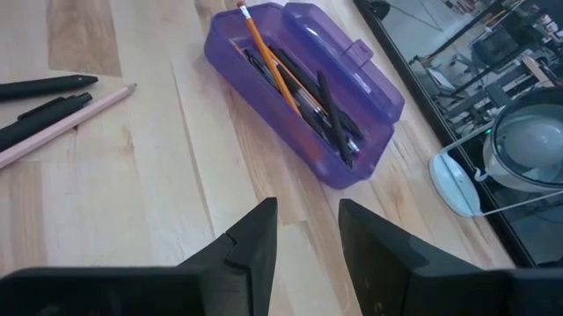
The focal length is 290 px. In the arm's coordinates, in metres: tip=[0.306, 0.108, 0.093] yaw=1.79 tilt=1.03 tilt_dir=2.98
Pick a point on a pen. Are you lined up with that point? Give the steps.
Pen: pixel (26, 89)
Going straight down, the gripper lands at: (208, 264)
Error right in the image ≈ -0.136 m
Error up in the image ≈ 0.093 m
Image right, in the arm's axes = (cos(yaw), sin(yaw)) = (cos(1.79), sin(1.79)) = (-0.217, 0.976)
Image up, in the arm's axes = (-sin(yaw), cos(yaw)) = (-0.976, -0.217)
Move = error right × image right + error up × image up = -0.136 × (-0.217, 0.976) + 0.093 × (-0.976, -0.217) = (-0.061, -0.153) m
Goal = tip + move = (0.306, 0.108) + (-0.061, -0.153) = (0.245, -0.045) m
Distance to move = √((-0.061)² + (-0.153)²) = 0.165 m
Lined up (within 0.02 m)? 0.165 ≥ 0.02, so no
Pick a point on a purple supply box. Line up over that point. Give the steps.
Purple supply box: pixel (297, 29)
Going straight down, the gripper lands at: (208, 264)
Error right in the image ≈ 0.066 m
Error up in the image ≈ 0.291 m
Image right, in the arm's axes = (cos(yaw), sin(yaw)) = (cos(1.79), sin(1.79)) = (-0.217, 0.976)
Image up, in the arm's axes = (-sin(yaw), cos(yaw)) = (-0.976, -0.217)
Move = error right × image right + error up × image up = 0.066 × (-0.217, 0.976) + 0.291 × (-0.976, -0.217) = (-0.298, 0.001) m
Goal = tip + move = (0.306, 0.108) + (-0.298, 0.001) = (0.008, 0.109) m
Distance to move = √((-0.298)² + 0.001²) = 0.298 m
Lined up already (within 0.02 m)? 0.298 ≥ 0.02, so no
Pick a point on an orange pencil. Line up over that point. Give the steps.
Orange pencil: pixel (265, 52)
Going straight down, the gripper lands at: (208, 264)
Error right in the image ≈ 0.019 m
Error up in the image ≈ 0.206 m
Image right, in the arm's axes = (cos(yaw), sin(yaw)) = (cos(1.79), sin(1.79)) = (-0.217, 0.976)
Image up, in the arm's axes = (-sin(yaw), cos(yaw)) = (-0.976, -0.217)
Move = error right × image right + error up × image up = 0.019 × (-0.217, 0.976) + 0.206 × (-0.976, -0.217) = (-0.205, -0.026) m
Goal = tip + move = (0.306, 0.108) + (-0.205, -0.026) = (0.101, 0.082) m
Distance to move = √((-0.205)² + (-0.026)²) = 0.207 m
Lined up already (within 0.02 m)? 0.207 ≥ 0.02, so no
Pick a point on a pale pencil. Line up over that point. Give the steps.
Pale pencil: pixel (26, 146)
Going straight down, the gripper lands at: (208, 264)
Error right in the image ≈ -0.120 m
Error up in the image ≈ 0.053 m
Image right, in the arm's axes = (cos(yaw), sin(yaw)) = (cos(1.79), sin(1.79)) = (-0.217, 0.976)
Image up, in the arm's axes = (-sin(yaw), cos(yaw)) = (-0.976, -0.217)
Move = error right × image right + error up × image up = -0.120 × (-0.217, 0.976) + 0.053 × (-0.976, -0.217) = (-0.026, -0.129) m
Goal = tip + move = (0.306, 0.108) + (-0.026, -0.129) = (0.280, -0.021) m
Distance to move = √((-0.026)² + (-0.129)²) = 0.132 m
Lined up already (within 0.02 m)? 0.132 ≥ 0.02, so no
